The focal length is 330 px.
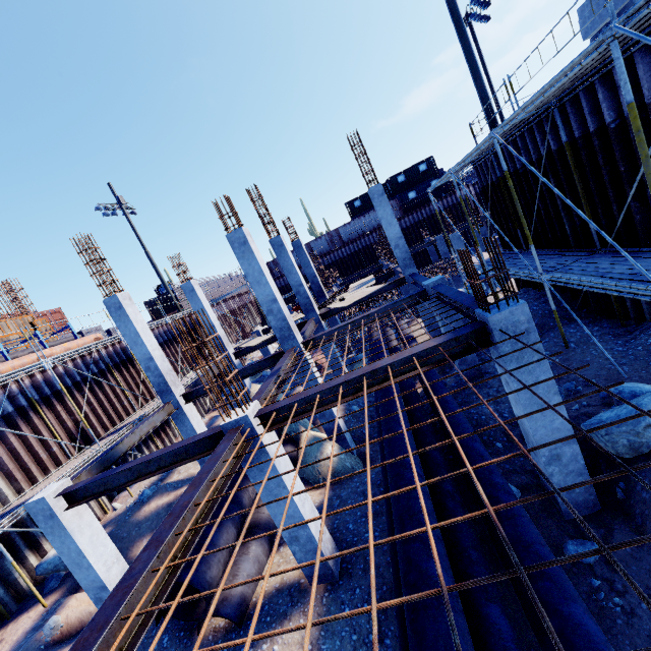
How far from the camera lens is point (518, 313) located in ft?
16.5

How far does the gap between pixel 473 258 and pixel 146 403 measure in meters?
18.9

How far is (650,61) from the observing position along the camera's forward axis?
18.7ft

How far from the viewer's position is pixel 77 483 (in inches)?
282

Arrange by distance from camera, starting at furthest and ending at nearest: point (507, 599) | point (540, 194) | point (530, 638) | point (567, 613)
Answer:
point (540, 194), point (507, 599), point (530, 638), point (567, 613)

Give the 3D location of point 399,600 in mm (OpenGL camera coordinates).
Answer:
(466, -1739, -2057)

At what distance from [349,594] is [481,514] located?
17.8 feet

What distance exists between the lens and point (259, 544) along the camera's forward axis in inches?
311

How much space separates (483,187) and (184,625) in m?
17.2

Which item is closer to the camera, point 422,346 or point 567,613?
point 567,613

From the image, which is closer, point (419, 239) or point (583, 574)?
point (583, 574)

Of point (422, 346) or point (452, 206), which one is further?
point (452, 206)

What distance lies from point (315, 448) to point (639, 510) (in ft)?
26.9

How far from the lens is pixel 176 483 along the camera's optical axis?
13.2 m

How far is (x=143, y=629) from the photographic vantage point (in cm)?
304

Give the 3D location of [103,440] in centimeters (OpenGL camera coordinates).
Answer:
(-945, -491, -1384)

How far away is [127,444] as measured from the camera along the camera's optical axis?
950cm

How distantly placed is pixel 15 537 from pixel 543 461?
15543 millimetres

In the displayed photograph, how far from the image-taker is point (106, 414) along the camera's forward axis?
51.2ft

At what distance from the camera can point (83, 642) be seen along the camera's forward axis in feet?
8.91

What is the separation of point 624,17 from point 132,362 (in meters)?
21.2

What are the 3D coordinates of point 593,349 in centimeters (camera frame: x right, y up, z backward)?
(710, -63, -862)

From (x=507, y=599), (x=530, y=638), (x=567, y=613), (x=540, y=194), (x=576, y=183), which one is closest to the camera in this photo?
(x=567, y=613)
